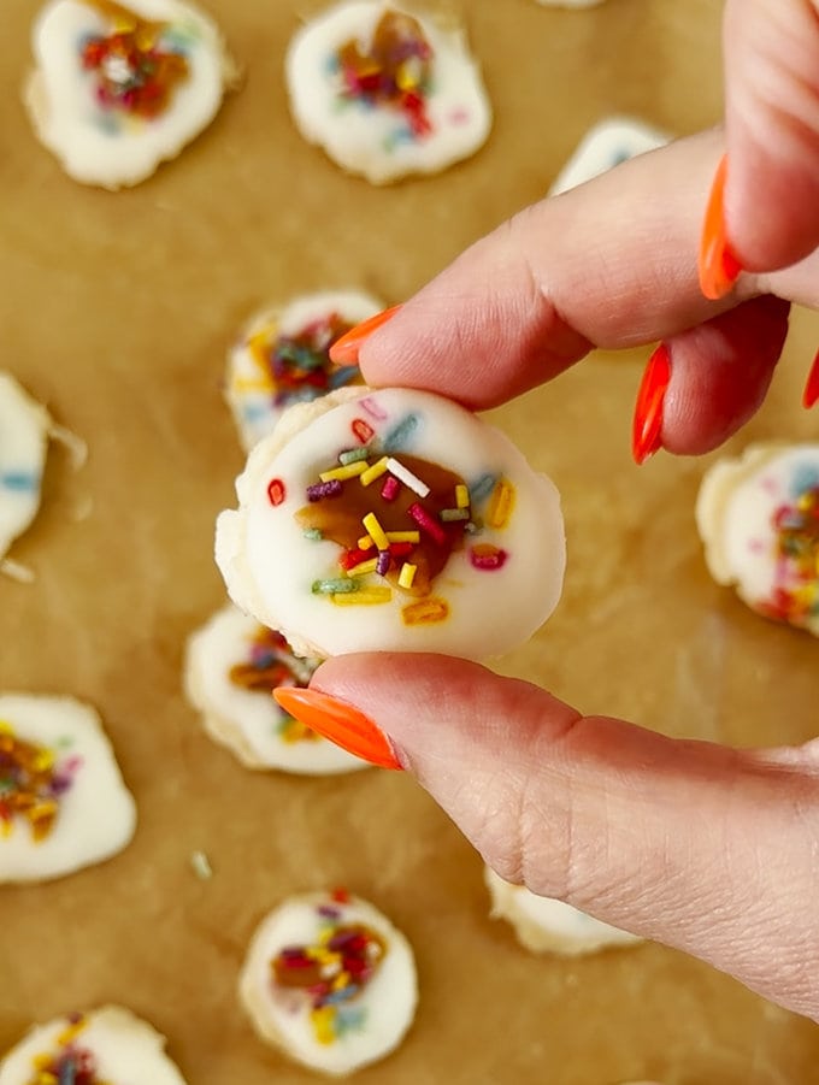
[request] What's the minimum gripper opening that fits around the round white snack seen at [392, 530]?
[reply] 1.8 inches
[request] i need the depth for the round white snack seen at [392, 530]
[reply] 8.8 inches
